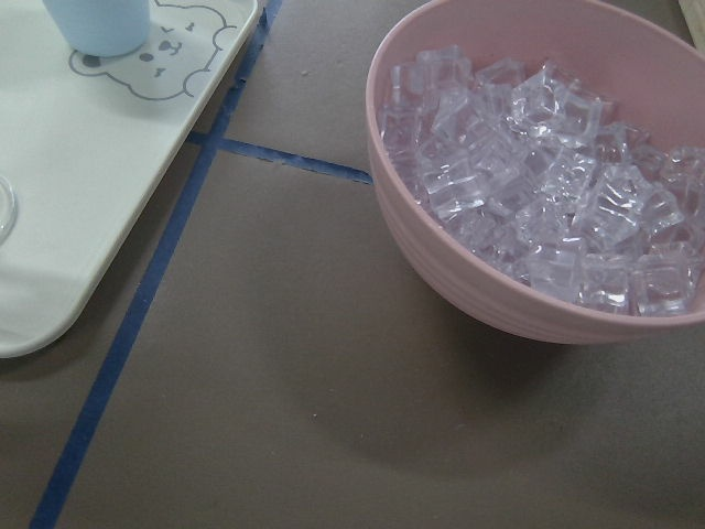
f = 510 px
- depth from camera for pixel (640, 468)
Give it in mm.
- Approximately 255 mm.
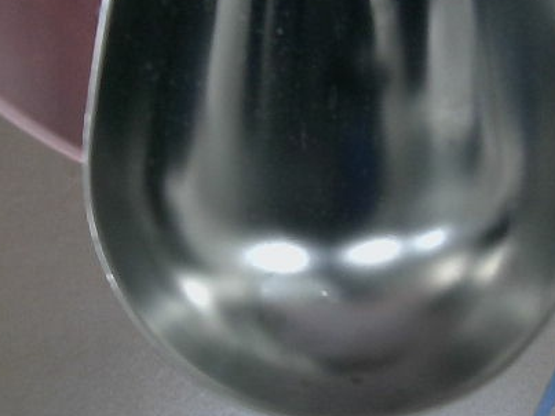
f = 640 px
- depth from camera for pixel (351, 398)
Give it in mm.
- Approximately 119 mm.
